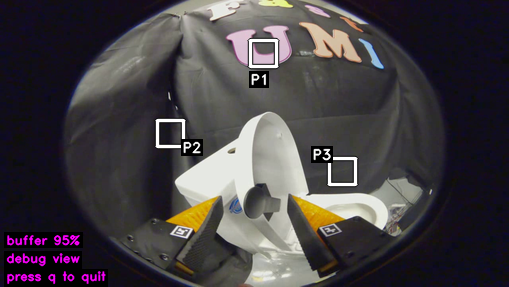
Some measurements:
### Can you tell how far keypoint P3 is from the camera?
about 27.2 inches

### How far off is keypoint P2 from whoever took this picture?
about 19.6 inches

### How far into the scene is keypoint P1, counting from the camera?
about 17.8 inches

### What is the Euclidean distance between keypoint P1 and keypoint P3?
about 34.4 inches

